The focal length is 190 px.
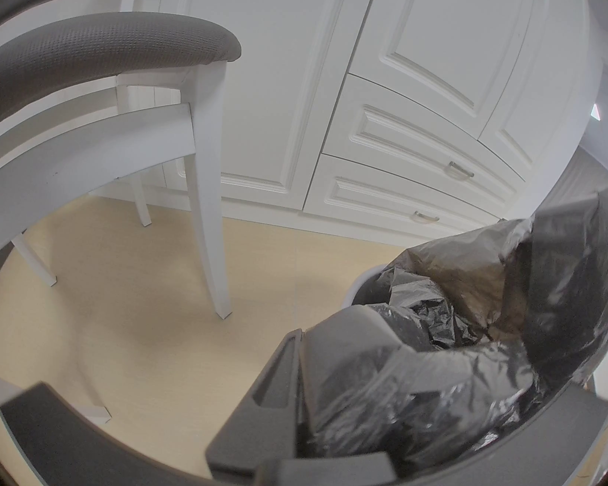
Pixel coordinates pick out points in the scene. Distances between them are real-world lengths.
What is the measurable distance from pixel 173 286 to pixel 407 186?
65.5 centimetres

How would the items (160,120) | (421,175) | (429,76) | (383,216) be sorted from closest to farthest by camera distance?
(160,120) < (429,76) < (421,175) < (383,216)

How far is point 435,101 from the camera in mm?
312

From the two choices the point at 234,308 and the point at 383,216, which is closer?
the point at 234,308

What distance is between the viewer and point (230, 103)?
32.8cm

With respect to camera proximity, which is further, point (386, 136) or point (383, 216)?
point (383, 216)

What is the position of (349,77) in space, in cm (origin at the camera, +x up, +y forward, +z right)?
(32.4, 29.4, 8.9)

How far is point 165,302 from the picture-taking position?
1.169 ft

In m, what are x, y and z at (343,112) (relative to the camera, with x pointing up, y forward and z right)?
(0.274, 0.350, 0.084)

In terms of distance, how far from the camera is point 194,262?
44.3 centimetres

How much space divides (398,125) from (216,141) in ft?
1.339

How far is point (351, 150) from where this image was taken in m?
0.415

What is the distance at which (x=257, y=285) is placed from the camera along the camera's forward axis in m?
0.451

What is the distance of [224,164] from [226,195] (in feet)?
0.307

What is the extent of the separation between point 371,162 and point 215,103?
1.343 feet

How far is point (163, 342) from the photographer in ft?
0.991

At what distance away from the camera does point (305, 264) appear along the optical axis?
0.531m

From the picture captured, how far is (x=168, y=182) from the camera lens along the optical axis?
1.506 feet

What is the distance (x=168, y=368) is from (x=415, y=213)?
0.750 m

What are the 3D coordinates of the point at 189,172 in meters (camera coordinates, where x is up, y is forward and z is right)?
(0.062, 0.148, -0.101)

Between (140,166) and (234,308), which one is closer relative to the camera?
(140,166)

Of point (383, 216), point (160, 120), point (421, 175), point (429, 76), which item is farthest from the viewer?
point (383, 216)

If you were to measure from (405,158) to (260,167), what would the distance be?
367 mm
